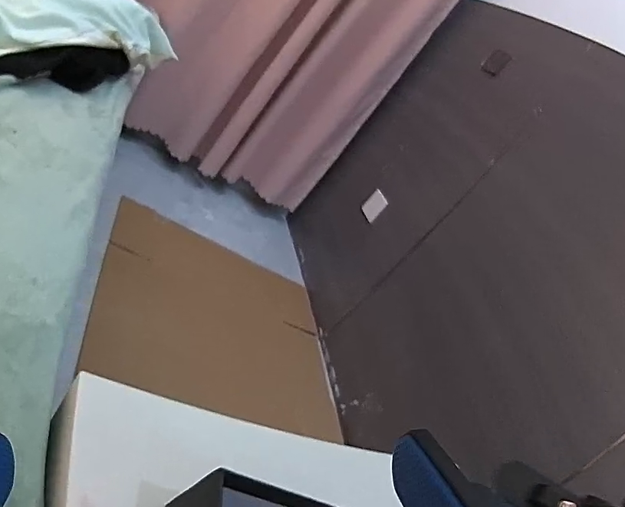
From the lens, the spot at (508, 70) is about 1.2 m away.
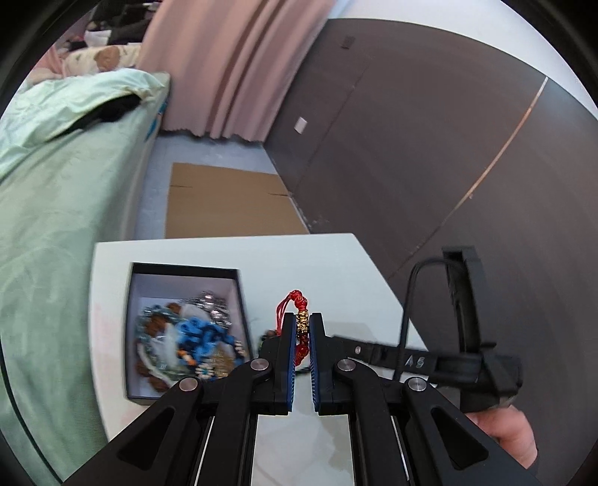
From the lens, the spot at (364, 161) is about 0.8 m away.
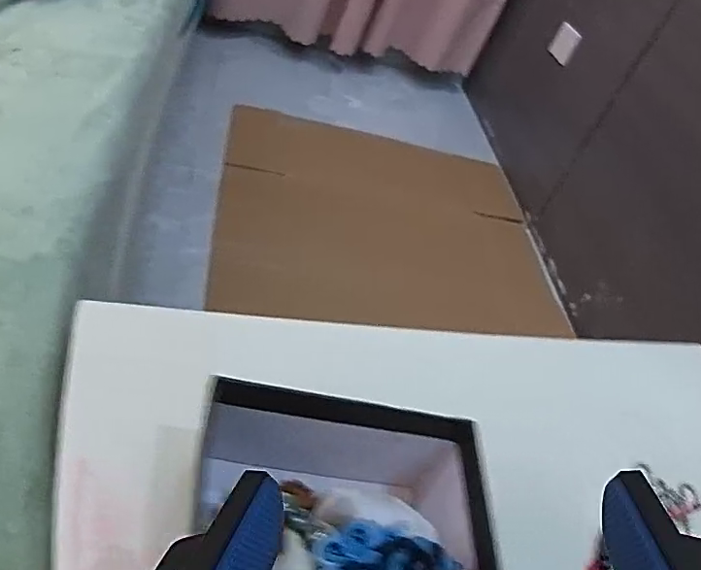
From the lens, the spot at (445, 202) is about 1.3 m away.
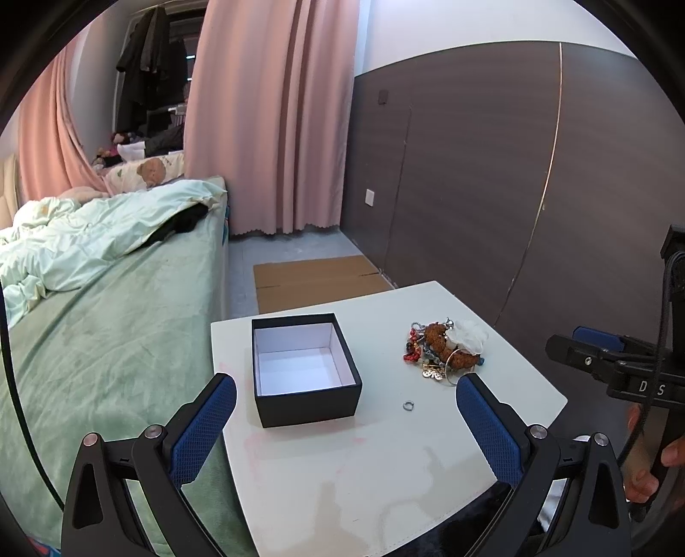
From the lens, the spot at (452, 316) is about 0.4 m away.
